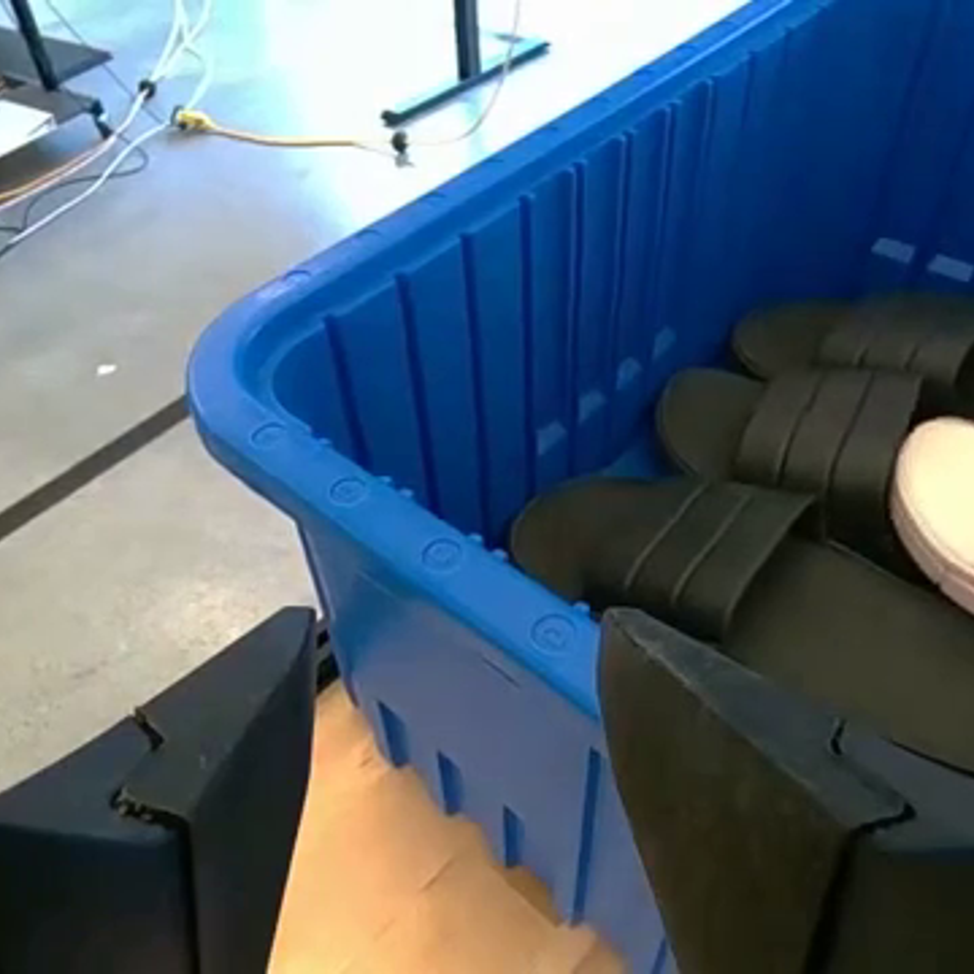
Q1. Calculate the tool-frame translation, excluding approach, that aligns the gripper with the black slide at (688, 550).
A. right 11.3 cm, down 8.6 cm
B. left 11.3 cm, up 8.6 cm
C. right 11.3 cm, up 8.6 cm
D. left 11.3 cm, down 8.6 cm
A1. A

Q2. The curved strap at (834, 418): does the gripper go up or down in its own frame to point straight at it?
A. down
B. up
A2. A

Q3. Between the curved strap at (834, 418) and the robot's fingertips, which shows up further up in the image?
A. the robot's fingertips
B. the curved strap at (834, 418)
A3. B

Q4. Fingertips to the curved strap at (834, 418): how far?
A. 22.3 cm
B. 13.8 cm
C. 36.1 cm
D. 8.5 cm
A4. C

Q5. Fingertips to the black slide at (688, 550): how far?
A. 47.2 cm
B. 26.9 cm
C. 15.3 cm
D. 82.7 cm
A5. B

